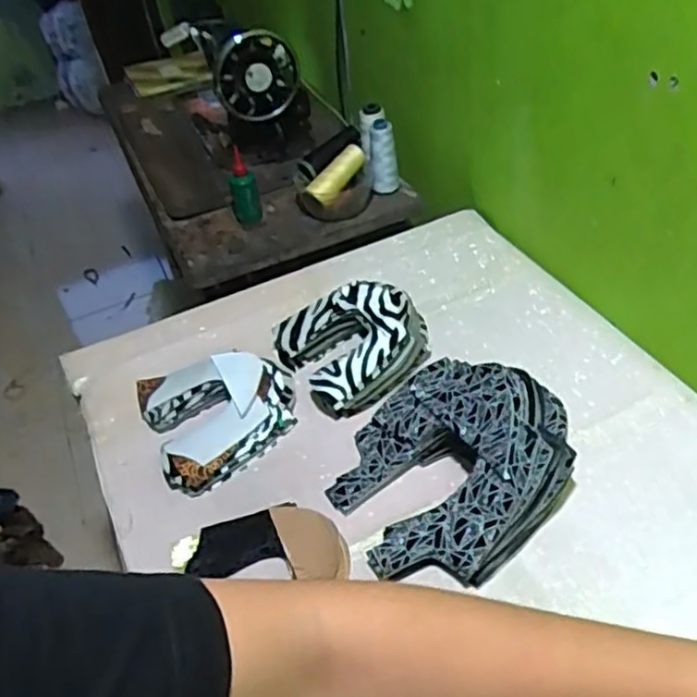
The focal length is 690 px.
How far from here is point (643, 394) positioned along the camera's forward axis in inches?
28.96

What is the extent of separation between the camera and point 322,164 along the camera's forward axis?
3.462ft

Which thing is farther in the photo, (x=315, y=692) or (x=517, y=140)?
(x=517, y=140)

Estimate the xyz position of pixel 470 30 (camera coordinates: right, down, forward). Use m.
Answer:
(0.150, -0.388, 0.848)

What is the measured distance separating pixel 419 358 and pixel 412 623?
20.33 inches

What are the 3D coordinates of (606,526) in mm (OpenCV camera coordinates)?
(236, 162, 633)

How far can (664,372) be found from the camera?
29.15 inches

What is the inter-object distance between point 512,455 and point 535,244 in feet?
1.448

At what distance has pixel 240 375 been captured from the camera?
0.771 m

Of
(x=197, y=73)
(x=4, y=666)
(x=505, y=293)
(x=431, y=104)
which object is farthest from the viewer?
(x=197, y=73)

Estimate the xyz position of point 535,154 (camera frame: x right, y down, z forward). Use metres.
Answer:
(0.238, -0.246, 0.883)

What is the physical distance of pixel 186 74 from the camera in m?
1.516

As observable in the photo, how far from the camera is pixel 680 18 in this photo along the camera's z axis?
0.581 meters

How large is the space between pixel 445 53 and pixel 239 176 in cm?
34.3

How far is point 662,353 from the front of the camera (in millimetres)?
737

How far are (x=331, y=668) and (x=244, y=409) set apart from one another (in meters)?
0.465

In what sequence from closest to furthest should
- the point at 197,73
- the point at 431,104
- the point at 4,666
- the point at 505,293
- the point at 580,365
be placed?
the point at 4,666 → the point at 580,365 → the point at 505,293 → the point at 431,104 → the point at 197,73

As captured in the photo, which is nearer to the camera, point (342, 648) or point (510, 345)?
point (342, 648)

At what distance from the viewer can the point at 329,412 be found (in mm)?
770

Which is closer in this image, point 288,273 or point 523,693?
point 523,693

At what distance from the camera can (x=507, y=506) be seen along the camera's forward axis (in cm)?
59.6

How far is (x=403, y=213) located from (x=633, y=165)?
0.444 metres

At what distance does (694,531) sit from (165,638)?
530 mm
